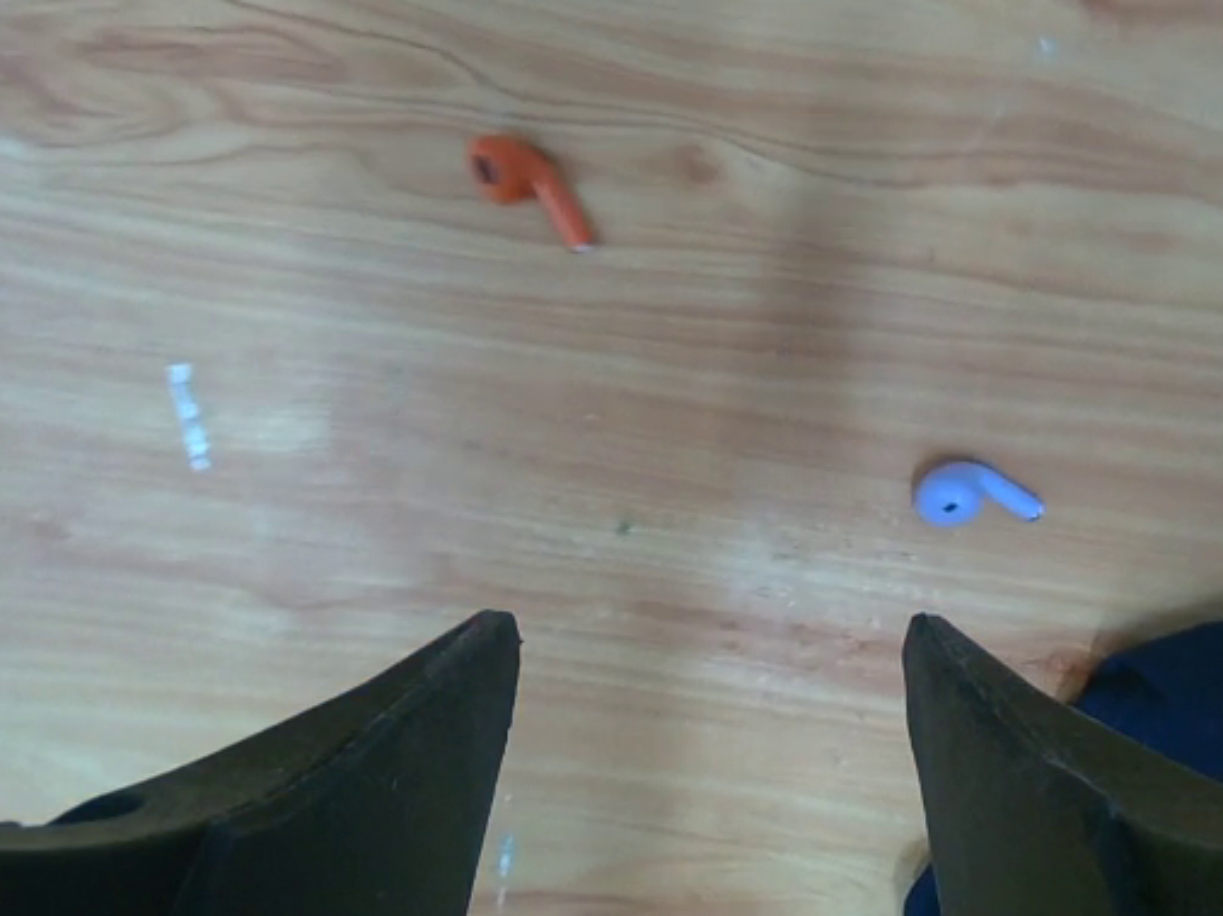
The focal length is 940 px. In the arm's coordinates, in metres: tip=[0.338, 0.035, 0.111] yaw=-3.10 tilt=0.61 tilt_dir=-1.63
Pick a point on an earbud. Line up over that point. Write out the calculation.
Earbud: at (953, 491)
Spot straight below the gripper: (698, 499)
Offset right in the image ~ 0.063 m
Offset up in the image ~ 0.003 m
Image right, in the arm's axes = (cos(yaw), sin(yaw)) = (cos(-3.10), sin(-3.10)) = (-0.999, -0.042)
Image up, in the arm's axes = (-sin(yaw), cos(yaw)) = (0.042, -0.999)
Move = offset right * image right + offset up * image up = 0.063 * (-0.999, -0.042) + 0.003 * (0.042, -0.999) = (-0.063, -0.006) m
New position = tip + move = (0.338, 0.035) + (-0.063, -0.006) = (0.275, 0.029) m
Distance to move = sqrt((-0.063)**2 + (-0.006)**2) = 0.063 m
Lined up to begin with (within 0.02 m)? 0.063 >= 0.02, so no
